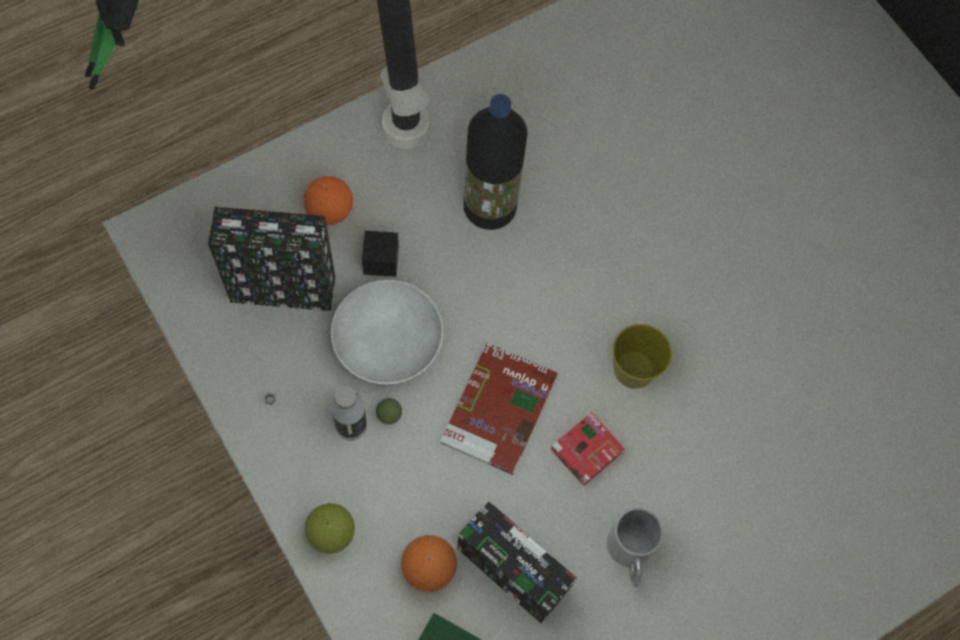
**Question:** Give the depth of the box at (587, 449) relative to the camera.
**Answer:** 6.0 feet.

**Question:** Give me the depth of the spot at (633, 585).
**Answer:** 5.7 feet.

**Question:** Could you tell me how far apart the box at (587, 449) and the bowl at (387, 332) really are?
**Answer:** 1.2 feet.

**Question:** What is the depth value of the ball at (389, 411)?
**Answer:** 6.0 feet.

